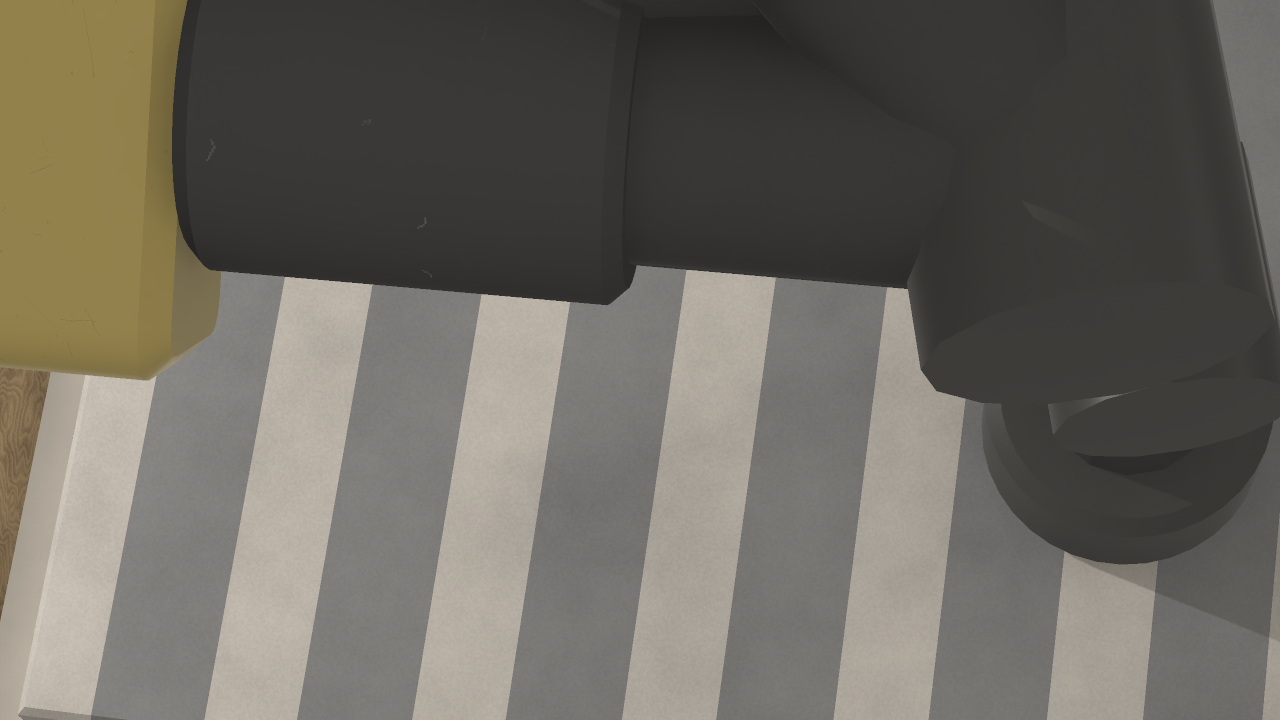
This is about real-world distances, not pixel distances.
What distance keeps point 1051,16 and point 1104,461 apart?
0.35m

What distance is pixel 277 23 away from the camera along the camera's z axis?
53.4cm

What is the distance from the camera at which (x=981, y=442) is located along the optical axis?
35.75 inches

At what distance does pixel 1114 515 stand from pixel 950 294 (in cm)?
34.7

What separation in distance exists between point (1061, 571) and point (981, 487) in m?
0.03

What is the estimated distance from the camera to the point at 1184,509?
0.86 meters

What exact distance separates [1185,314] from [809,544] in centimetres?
37.8

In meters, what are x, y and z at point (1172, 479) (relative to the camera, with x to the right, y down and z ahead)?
(0.137, 0.031, 0.865)

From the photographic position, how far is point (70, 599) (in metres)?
0.91

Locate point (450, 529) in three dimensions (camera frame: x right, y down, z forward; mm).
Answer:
(-51, 46, 911)

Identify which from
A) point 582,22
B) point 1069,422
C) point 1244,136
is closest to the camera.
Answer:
point 582,22

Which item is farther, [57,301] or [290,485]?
[290,485]

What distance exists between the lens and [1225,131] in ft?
1.75

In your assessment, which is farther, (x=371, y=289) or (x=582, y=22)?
(x=371, y=289)

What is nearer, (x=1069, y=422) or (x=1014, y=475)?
(x=1069, y=422)

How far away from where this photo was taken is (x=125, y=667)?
2.969 ft

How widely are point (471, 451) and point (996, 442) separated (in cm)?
14.5

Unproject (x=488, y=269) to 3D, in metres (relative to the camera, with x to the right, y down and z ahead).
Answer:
(-0.024, -0.015, 0.543)

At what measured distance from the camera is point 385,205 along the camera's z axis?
21.08 inches

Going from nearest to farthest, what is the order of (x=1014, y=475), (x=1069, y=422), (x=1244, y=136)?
(x=1069, y=422) < (x=1014, y=475) < (x=1244, y=136)

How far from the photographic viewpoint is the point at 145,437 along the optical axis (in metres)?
0.93

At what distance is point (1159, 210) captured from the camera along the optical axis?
1.703ft

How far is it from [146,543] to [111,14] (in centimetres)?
39.5
